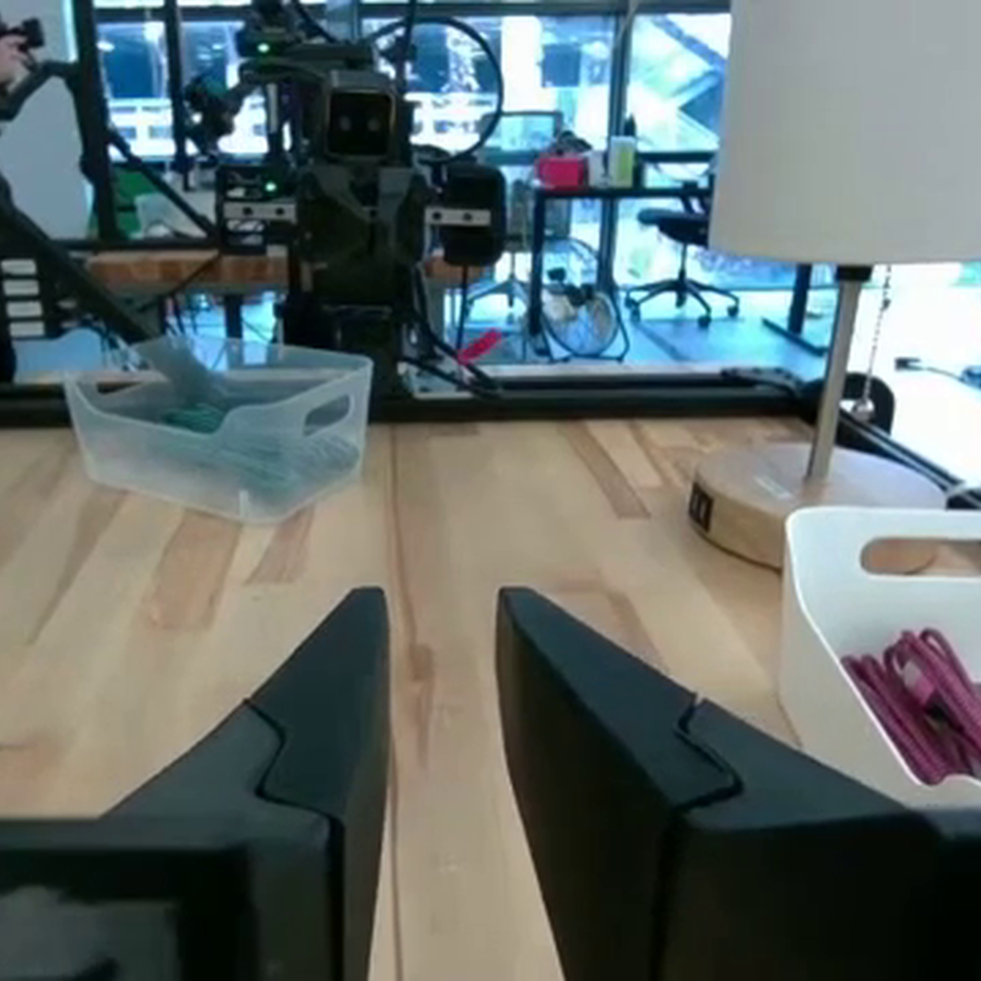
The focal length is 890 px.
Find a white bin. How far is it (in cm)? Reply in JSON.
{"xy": [227, 437], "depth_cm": 55.6}
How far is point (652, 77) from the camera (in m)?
4.042
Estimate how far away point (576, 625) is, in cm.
9.7
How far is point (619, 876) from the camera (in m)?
0.074
